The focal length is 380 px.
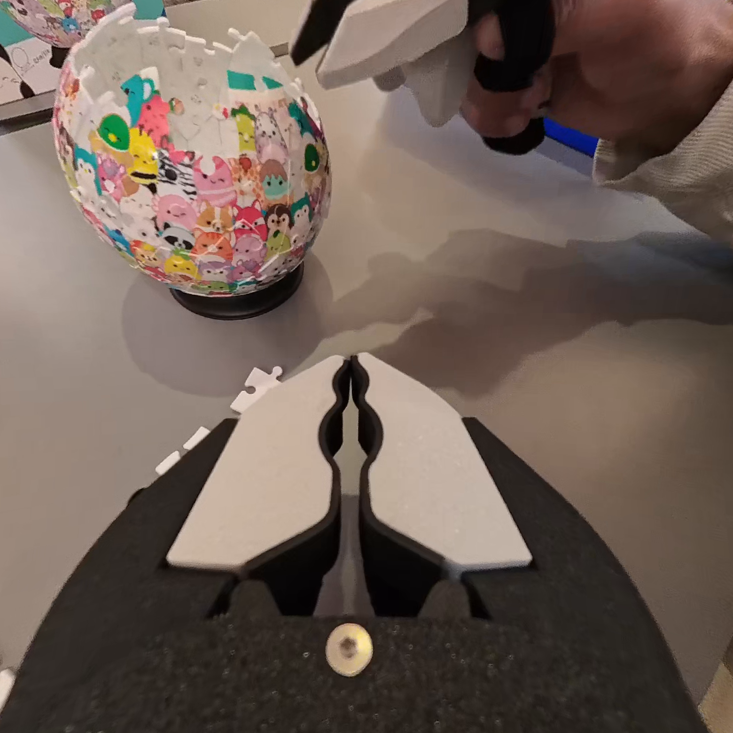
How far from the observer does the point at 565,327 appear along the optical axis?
0.853ft

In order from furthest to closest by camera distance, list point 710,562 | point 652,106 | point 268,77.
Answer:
point 652,106
point 710,562
point 268,77

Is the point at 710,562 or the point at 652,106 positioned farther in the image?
the point at 652,106

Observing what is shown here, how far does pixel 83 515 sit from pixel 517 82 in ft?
0.925

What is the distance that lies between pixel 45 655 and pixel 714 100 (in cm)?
33.1

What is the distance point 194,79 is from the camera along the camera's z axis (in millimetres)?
146

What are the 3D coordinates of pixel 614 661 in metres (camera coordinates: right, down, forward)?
(0.034, 0.040, 0.050)

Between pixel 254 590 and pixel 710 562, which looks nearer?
pixel 254 590

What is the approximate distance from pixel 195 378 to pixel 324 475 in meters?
0.166

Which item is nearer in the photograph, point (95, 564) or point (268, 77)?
point (95, 564)

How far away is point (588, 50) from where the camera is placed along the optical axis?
187 millimetres

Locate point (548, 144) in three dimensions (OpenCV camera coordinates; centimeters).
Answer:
(17.4, -21.1, 38.2)

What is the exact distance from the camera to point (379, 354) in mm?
235

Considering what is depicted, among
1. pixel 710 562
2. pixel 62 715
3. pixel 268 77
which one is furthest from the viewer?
pixel 710 562

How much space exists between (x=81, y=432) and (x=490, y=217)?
31.8 centimetres

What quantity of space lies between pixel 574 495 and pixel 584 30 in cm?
21.5

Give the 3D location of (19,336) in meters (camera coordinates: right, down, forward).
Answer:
(-0.207, -0.017, 0.219)

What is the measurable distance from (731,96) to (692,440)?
0.580ft

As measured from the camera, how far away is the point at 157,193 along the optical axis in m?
0.152

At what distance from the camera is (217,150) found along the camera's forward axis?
0.150 meters

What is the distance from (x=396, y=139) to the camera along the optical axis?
14.38 inches

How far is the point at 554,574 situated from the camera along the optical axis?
6.1 cm

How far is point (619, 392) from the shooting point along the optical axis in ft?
0.774
